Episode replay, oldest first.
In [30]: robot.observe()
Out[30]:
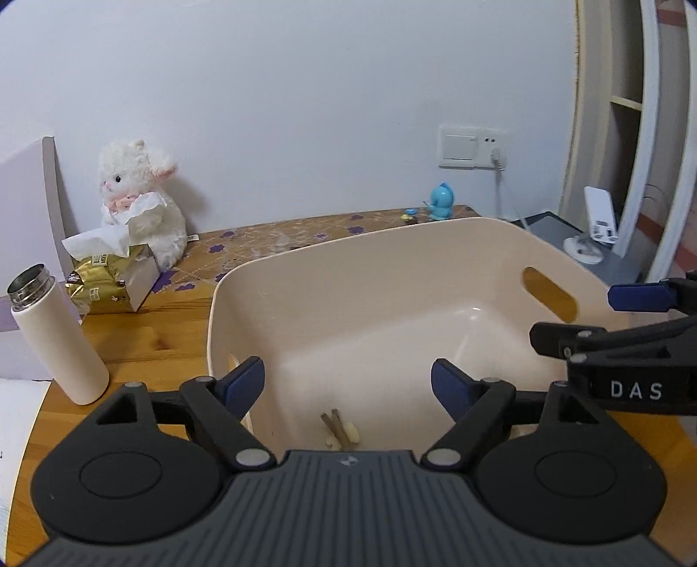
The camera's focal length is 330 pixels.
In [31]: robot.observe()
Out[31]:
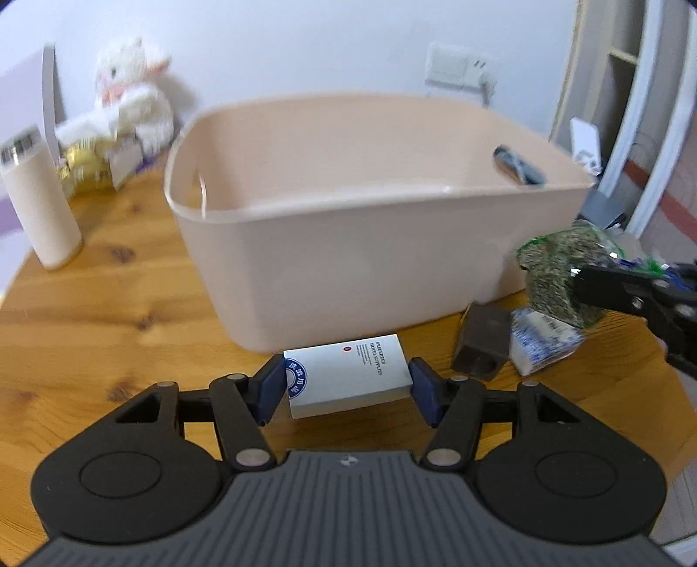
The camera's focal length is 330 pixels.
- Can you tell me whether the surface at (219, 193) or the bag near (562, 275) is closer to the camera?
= bag near (562, 275)
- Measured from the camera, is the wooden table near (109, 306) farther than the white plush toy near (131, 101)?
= No.
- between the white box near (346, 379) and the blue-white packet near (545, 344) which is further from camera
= blue-white packet
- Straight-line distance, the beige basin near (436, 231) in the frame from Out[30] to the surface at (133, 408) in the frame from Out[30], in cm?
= 29.6
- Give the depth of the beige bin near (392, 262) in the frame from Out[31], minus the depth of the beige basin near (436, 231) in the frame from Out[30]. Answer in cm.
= -15.8
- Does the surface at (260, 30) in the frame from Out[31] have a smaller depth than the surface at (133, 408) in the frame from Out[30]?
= No.
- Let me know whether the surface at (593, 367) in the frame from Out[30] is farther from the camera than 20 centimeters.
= No.
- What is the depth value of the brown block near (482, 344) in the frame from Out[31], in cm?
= 18.4
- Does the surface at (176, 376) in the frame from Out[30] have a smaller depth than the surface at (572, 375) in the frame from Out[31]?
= No.
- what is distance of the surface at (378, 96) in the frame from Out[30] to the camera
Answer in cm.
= 51.8
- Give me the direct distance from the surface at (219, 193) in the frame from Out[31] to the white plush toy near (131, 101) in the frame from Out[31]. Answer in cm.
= 32.3
